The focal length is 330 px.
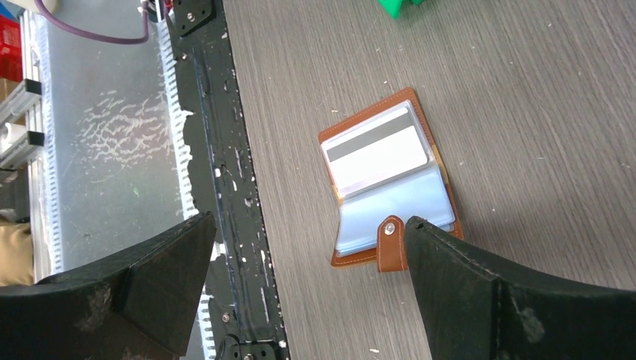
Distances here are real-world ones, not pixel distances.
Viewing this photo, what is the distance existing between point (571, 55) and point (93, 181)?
25.75 inches

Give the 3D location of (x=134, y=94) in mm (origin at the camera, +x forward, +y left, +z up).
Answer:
(504, 281, 140)

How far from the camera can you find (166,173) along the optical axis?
455 mm

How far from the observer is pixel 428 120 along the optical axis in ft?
0.94

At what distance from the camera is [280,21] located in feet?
1.23

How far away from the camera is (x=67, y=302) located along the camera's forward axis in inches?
2.43

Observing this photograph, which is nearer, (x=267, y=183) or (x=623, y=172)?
(x=623, y=172)

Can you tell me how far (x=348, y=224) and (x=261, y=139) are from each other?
0.518 feet

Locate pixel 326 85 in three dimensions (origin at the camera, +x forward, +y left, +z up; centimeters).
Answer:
(34.0, -1.3, 10.4)

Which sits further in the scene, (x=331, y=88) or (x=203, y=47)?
(x=203, y=47)

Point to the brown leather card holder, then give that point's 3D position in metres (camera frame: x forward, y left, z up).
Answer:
(397, 199), at (0.271, -0.070, -0.013)

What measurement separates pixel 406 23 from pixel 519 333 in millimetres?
299

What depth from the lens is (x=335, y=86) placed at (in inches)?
13.17

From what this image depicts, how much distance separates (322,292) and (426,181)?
0.15 m

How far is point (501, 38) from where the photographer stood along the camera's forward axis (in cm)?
26.1

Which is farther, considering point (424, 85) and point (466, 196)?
point (424, 85)

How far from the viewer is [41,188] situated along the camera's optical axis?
0.64 metres

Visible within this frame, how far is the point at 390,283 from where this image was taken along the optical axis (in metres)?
0.29
